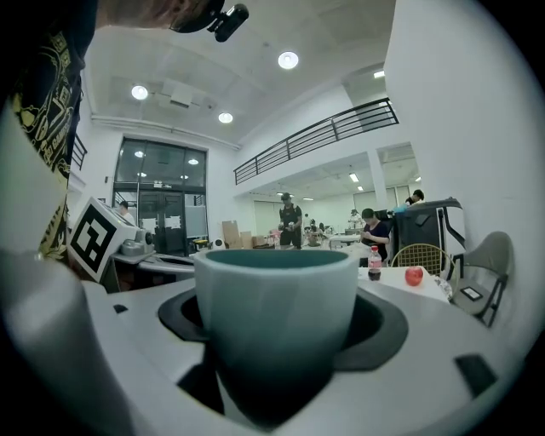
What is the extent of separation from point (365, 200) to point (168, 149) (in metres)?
8.930

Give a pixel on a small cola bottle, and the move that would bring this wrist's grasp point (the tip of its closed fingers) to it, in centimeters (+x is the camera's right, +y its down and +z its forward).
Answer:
(375, 262), offset (44.6, 15.3, 35.9)

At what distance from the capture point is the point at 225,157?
5445 millimetres

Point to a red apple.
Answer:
(414, 275)

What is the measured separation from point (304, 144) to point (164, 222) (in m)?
5.295

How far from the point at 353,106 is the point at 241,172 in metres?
4.793

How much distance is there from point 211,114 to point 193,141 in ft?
4.355

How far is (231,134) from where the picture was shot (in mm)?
5078

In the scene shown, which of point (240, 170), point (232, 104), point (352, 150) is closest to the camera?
point (352, 150)

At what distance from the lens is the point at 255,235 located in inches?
253.92

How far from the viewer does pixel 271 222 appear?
734.2 cm

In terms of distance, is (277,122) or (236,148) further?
(236,148)

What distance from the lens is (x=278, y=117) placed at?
4057 millimetres

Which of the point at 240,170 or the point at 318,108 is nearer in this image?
the point at 318,108

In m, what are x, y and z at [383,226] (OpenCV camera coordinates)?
(1.455, 0.136, 1.430)

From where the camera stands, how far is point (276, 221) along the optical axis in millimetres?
7633

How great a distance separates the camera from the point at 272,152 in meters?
4.243

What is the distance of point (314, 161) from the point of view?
308.8 centimetres

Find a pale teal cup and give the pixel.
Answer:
(276,328)

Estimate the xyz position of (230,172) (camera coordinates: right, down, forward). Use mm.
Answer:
(-2096, -2027, 5626)
